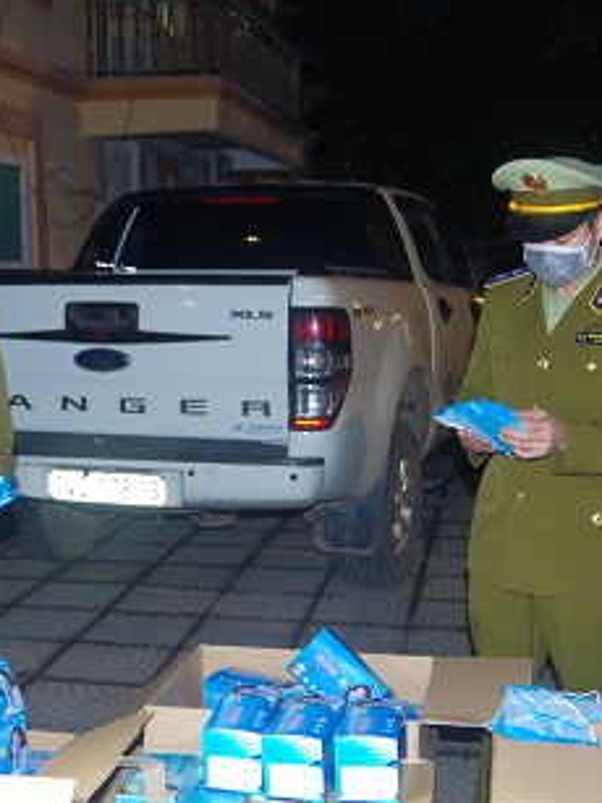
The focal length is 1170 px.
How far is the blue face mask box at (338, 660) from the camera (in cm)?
213.4
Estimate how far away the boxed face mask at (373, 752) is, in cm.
192.7
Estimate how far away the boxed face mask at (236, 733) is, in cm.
198.7
